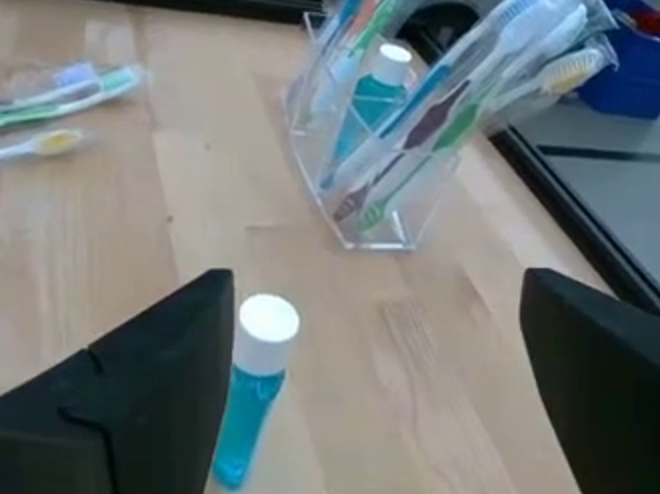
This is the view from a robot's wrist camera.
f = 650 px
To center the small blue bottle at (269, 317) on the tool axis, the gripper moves 0.027 metres to the left and 0.070 metres down.
